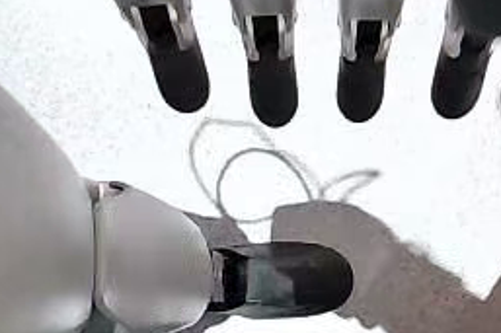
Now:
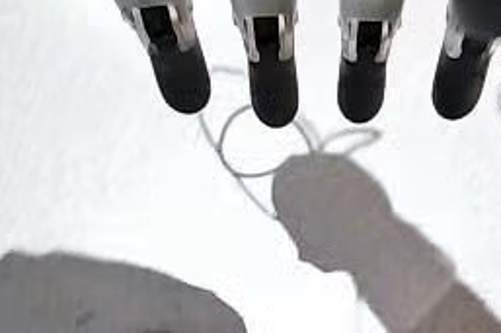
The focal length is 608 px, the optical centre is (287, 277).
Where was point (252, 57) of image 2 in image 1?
on the gripper
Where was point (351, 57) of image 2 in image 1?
on the gripper
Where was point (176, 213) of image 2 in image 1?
[174, 134]
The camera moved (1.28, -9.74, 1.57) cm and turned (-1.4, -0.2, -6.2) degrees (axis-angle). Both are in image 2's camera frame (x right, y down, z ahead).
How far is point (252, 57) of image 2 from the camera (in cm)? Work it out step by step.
Same point in image 1: it moves with the camera, so can't triangulate
Depth by eye ≈ 16.7 cm
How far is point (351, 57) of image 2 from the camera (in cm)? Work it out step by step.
Same point in image 1: it moves with the camera, so can't triangulate
Depth by eye ≈ 17.5 cm
